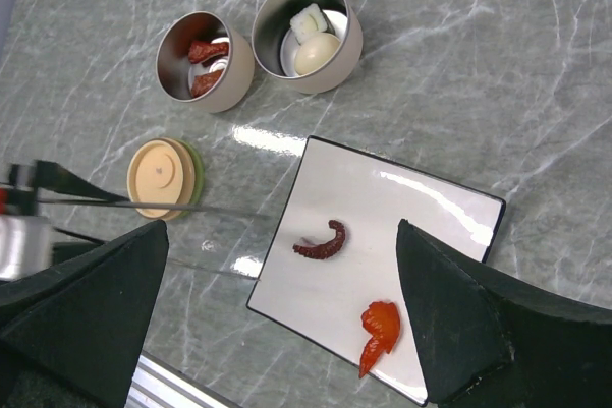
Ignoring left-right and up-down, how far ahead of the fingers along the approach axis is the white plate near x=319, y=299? Roughly 10.1 cm.
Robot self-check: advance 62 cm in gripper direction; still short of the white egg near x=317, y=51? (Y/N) N.
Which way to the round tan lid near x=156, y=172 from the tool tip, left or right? Left.
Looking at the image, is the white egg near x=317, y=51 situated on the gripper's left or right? Right.
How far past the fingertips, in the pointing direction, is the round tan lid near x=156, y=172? Roughly 27.4 cm.
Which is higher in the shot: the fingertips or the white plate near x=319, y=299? The fingertips.
